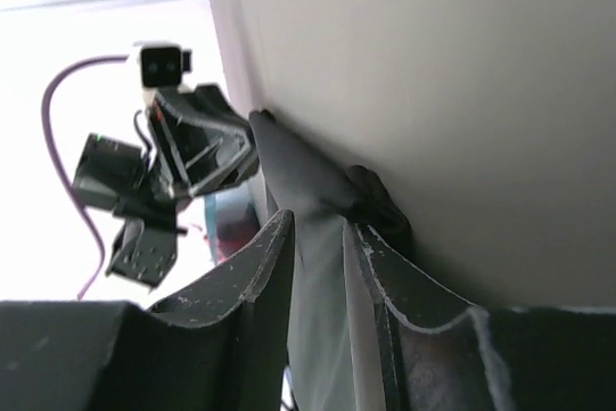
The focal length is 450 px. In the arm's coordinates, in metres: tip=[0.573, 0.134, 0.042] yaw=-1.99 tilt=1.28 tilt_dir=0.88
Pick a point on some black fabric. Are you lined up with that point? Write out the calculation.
Black fabric: at (323, 194)
Going straight down, the gripper lands at: (383, 202)
Offset right in the picture ≈ -0.026 m
Offset up in the picture ≈ -0.015 m
Picture right, in the arm's axes = (cos(yaw), sin(yaw)) = (cos(-1.99), sin(-1.99)) = (-0.407, -0.913)
Picture up, in the arm's axes = (-sin(yaw), cos(yaw)) = (0.913, -0.407)
Move = offset right × picture right + offset up × picture up = -0.026 × (-0.407, -0.913) + (-0.015) × (0.913, -0.407) = (-0.003, 0.030) m
Goal = tip + move = (0.573, 0.134) + (-0.003, 0.030) = (0.570, 0.164) m
Length of the move = √((-0.003)² + 0.030²) = 0.030 m
Lined up (within 0.02 m)? 0.030 ≥ 0.02, so no
